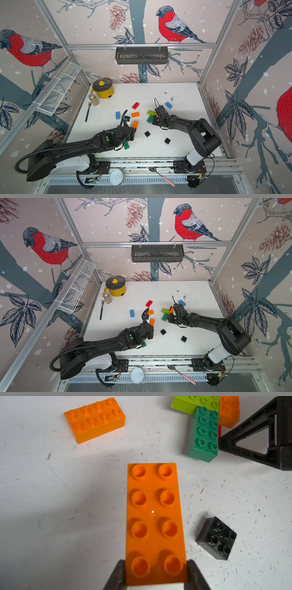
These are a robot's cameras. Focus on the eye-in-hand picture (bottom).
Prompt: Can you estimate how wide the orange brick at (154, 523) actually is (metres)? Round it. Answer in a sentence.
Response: The real width of the orange brick at (154, 523) is roughly 0.03 metres.

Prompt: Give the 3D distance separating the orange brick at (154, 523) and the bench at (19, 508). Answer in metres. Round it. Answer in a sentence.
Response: distance from the orange brick at (154, 523) to the bench at (19, 508) is roughly 0.15 metres

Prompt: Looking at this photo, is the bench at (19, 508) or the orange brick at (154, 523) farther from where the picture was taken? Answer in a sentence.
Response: Measured from the camera, the farther of the bench at (19, 508) and the orange brick at (154, 523) is the bench.

